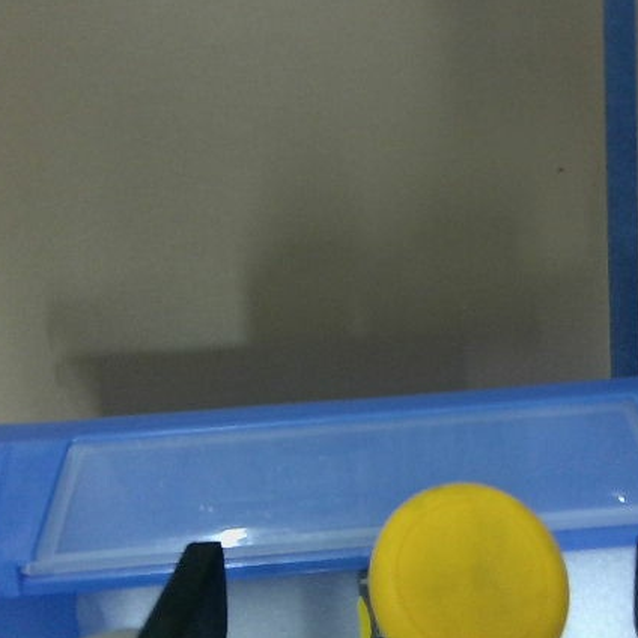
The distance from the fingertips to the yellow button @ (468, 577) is 0.03 metres.
